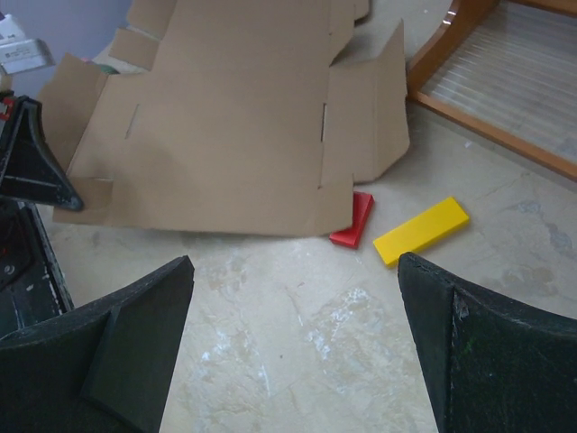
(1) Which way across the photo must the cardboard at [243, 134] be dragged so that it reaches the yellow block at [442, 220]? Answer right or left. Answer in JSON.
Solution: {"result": "right"}
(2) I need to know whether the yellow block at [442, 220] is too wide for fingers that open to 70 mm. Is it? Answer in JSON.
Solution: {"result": false}
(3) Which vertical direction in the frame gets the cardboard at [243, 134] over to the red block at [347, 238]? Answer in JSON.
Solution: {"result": "down"}
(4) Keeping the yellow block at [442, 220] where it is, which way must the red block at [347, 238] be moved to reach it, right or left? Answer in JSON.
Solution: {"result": "right"}
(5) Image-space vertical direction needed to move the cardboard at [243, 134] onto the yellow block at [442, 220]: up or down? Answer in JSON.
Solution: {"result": "down"}
